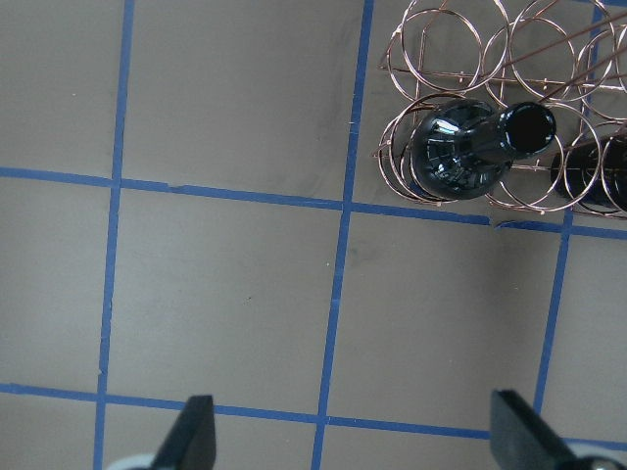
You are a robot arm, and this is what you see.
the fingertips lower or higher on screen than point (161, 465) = higher
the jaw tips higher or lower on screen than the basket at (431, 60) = lower
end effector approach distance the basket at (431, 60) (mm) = 328
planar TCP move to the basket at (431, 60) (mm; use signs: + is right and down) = +107, -210
